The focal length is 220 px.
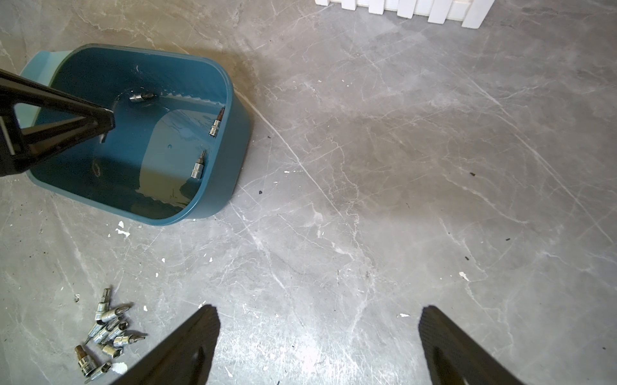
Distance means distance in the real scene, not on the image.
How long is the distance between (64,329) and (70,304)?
28 millimetres

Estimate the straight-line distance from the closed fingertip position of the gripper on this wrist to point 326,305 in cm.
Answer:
14.7

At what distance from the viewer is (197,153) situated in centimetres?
28.4

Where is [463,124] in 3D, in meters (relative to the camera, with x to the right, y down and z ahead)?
(0.162, -0.069, 0.236)

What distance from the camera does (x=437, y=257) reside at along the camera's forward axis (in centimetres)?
21.9

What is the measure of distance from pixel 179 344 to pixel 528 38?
1.269 feet

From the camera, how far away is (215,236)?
26.4 centimetres

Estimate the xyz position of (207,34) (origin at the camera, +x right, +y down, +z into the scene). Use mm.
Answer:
(-157, -219, 321)

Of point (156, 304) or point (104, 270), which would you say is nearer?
point (156, 304)

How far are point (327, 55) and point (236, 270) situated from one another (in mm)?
272

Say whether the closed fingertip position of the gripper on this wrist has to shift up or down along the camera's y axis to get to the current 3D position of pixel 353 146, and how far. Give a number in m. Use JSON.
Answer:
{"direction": "up", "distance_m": 0.101}

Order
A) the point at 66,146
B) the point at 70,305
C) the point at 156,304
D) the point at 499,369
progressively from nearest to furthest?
the point at 499,369 < the point at 66,146 < the point at 156,304 < the point at 70,305

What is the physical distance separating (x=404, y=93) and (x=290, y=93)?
0.450 feet

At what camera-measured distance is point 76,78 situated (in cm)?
27.4

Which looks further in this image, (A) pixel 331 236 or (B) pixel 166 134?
(B) pixel 166 134

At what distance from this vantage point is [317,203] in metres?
0.249

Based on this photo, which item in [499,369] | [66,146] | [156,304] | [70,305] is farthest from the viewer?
[70,305]

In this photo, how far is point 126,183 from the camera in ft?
0.967

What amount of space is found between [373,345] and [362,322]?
0.070 ft

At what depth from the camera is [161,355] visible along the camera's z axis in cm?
6.7

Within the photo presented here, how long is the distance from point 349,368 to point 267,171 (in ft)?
0.704

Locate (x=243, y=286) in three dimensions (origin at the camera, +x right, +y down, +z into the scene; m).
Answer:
(-0.080, 0.099, 0.247)

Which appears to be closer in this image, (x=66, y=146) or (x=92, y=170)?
(x=66, y=146)

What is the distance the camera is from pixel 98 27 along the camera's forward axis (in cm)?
36.3

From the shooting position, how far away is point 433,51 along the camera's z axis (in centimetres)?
25.5

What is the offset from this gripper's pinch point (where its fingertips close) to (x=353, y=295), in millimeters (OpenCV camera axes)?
(40, 49, 131)

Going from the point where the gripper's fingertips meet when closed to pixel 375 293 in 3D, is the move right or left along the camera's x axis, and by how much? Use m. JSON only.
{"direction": "right", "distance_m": 0.062}
